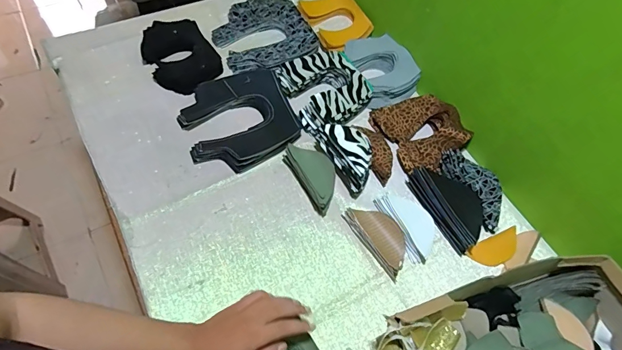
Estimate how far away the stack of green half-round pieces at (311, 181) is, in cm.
64.3
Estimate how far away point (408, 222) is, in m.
0.615
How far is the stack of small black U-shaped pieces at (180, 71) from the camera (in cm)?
75.5
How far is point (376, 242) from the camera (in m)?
0.597
